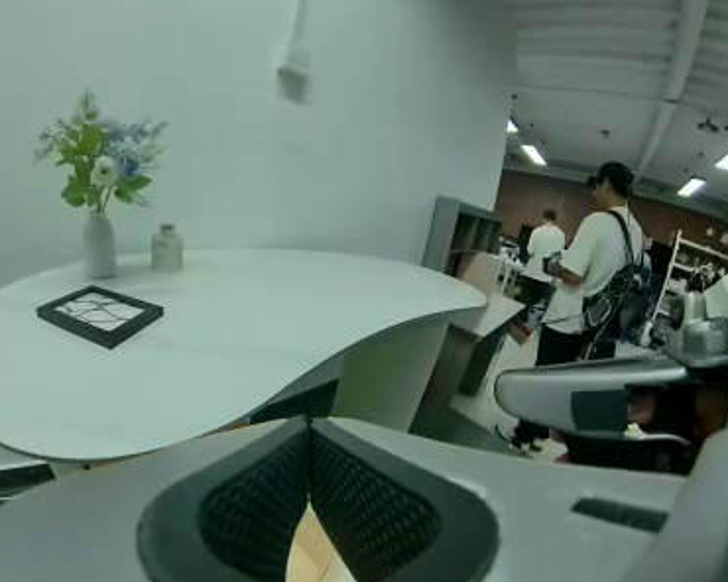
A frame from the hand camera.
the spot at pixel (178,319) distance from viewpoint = 37.5cm.
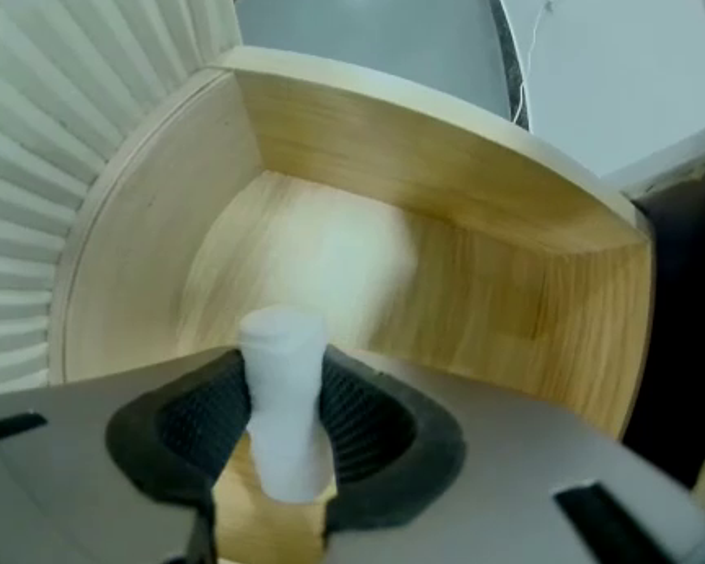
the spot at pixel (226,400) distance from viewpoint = 7.9cm.
